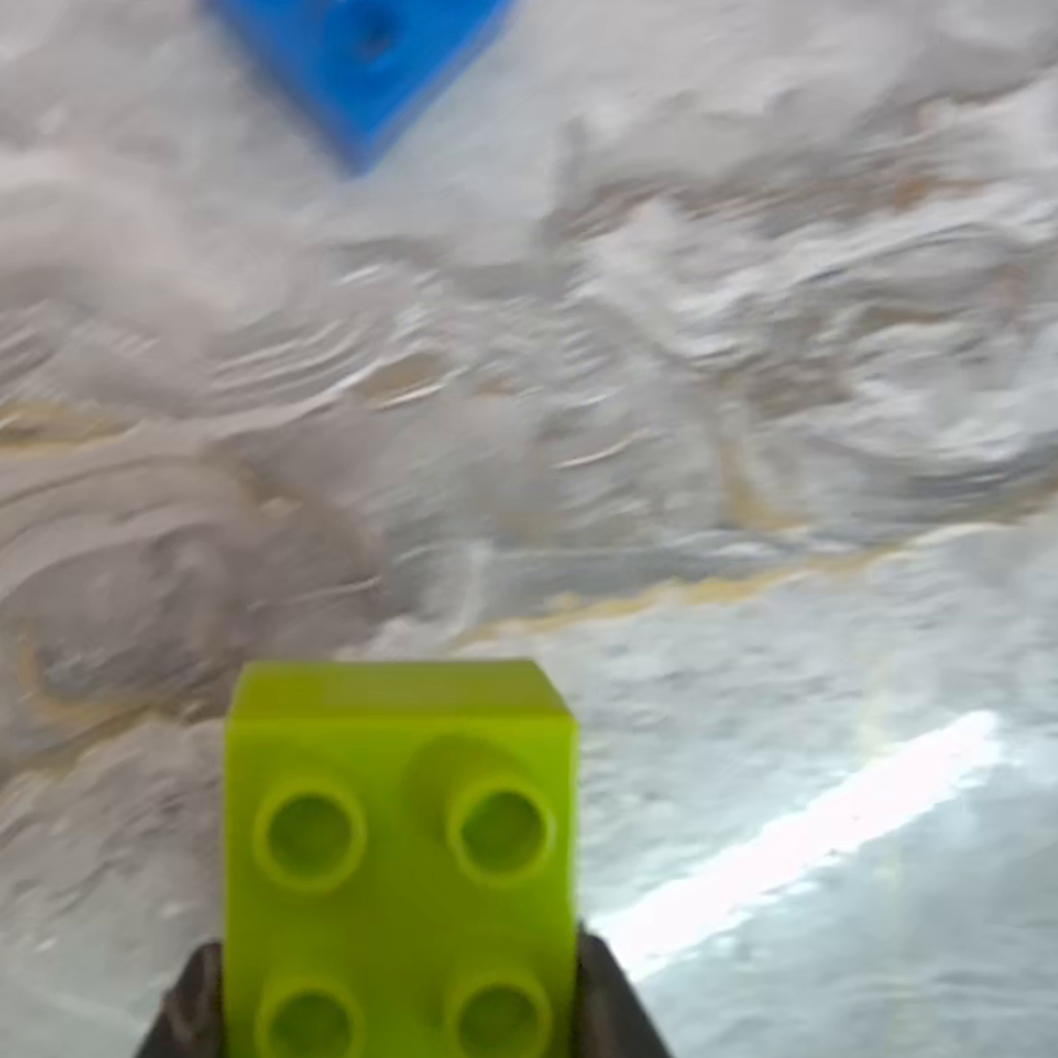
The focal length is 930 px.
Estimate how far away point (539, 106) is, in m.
0.133
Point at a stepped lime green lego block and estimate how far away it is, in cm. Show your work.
Position in the image: (398, 973)
Endpoints: (224, 979), (574, 979)
Size in pixels = 574 − 224 = 350 px
Actual size ≈ 3.1 cm
Depth = focal length × actual size / size in pixels = 930 × 3.1 / 350 = 8.2 cm
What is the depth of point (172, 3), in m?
0.127
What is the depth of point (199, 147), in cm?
12.8
